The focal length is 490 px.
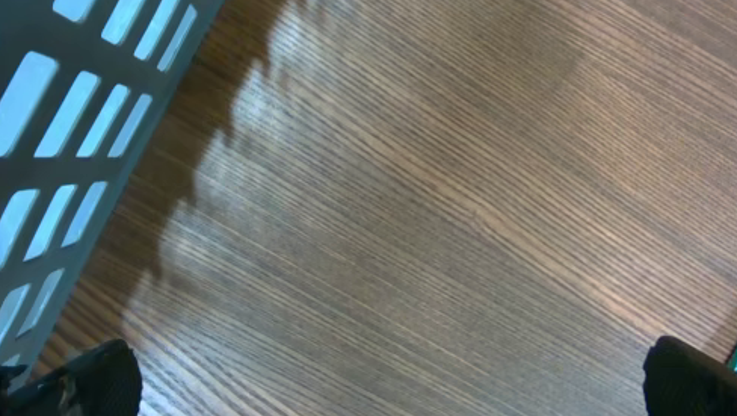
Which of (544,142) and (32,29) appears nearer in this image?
(32,29)

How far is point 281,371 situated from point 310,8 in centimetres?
17.8

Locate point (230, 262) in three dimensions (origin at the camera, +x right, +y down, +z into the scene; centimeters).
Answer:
(-6.7, 2.6, 24.4)

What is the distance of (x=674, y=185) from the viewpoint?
0.767ft

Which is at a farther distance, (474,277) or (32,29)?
(474,277)

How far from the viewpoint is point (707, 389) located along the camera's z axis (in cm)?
7.1

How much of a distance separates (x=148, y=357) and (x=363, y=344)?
0.10m

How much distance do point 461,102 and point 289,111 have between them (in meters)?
0.08

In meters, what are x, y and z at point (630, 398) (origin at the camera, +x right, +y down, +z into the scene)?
(0.130, 0.095, 0.238)

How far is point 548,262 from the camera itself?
0.780 feet

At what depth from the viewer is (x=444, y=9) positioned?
23.6cm

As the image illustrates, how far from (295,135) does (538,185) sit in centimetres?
12.2

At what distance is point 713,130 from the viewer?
0.23 meters

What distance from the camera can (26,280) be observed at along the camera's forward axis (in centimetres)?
20.1

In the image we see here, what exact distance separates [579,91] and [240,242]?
0.18 m

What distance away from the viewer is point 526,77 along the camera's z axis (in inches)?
9.26

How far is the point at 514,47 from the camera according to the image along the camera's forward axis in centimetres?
23.5

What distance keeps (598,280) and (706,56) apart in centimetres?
12.4

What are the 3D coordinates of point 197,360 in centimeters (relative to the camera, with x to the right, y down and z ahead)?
(-8.3, 7.4, 24.6)

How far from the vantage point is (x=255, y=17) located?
0.24 m
